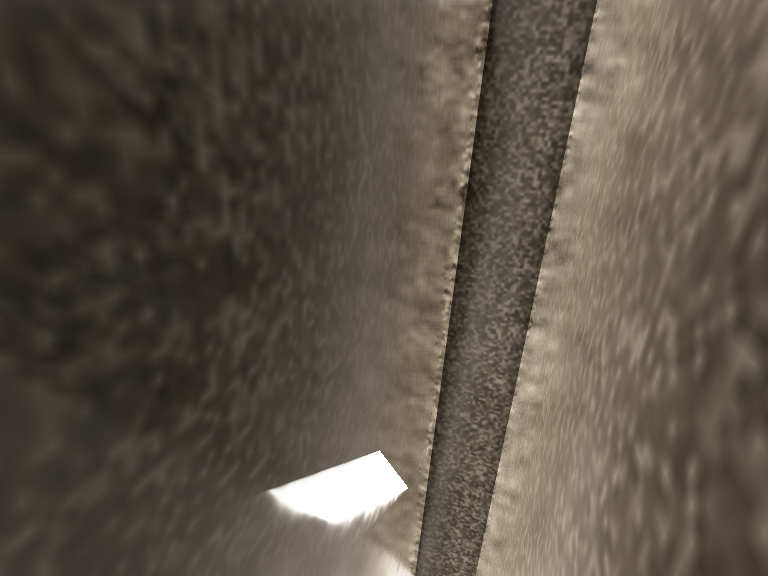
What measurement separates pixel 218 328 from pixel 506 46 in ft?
1.95

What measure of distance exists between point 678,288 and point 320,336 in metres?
0.16

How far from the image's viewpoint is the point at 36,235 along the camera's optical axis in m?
0.08

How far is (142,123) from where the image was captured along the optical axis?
0.333 ft

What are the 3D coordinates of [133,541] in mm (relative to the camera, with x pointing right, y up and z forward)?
(-74, -75, 123)

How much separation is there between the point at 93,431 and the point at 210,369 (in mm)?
41

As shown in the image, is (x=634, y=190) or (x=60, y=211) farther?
(x=634, y=190)

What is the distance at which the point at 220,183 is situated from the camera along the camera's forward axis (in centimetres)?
13.1

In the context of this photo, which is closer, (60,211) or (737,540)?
(737,540)

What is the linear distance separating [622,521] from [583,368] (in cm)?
9.1

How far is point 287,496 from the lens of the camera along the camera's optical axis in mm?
220

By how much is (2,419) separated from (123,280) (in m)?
0.04

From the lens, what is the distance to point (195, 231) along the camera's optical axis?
0.407 feet

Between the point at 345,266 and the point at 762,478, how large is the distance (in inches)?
7.86

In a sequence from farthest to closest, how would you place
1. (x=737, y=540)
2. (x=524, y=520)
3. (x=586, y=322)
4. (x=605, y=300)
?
(x=524, y=520)
(x=586, y=322)
(x=605, y=300)
(x=737, y=540)

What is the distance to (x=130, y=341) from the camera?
10.9cm

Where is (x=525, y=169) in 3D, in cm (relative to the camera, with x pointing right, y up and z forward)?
(20.9, 17.5, 61.1)

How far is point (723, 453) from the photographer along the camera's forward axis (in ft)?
0.22

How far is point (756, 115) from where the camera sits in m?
0.08

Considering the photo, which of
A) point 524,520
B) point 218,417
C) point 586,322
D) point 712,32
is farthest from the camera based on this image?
point 524,520

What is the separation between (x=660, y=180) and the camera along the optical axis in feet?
0.42

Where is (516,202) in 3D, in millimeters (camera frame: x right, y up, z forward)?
(202, 130, 629)
